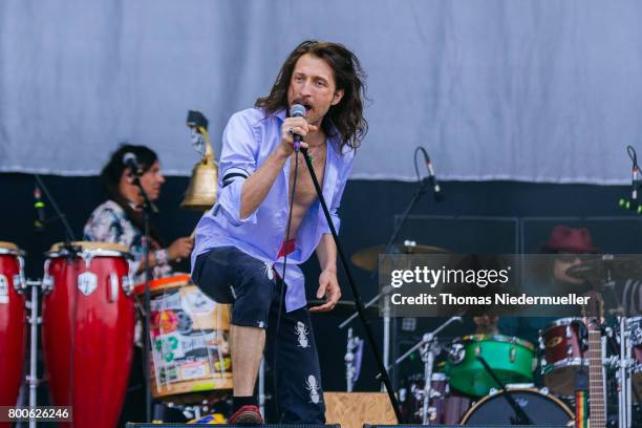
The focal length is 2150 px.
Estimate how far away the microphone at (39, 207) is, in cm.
1199.2
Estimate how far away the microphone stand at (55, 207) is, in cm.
1190.5
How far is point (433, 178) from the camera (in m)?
11.764
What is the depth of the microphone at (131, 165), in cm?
1113.2
